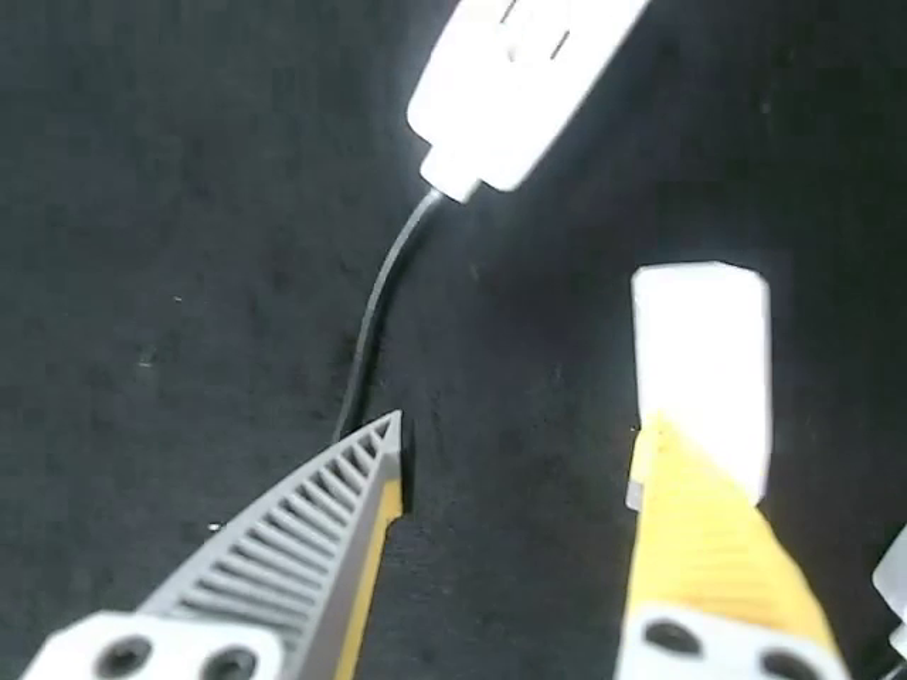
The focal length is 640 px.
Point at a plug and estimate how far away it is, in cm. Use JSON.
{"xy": [515, 64], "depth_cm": 13.0}
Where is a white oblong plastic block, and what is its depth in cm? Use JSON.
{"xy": [700, 315], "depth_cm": 13.5}
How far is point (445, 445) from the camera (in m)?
0.172
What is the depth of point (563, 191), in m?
0.154
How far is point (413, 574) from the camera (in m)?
0.181
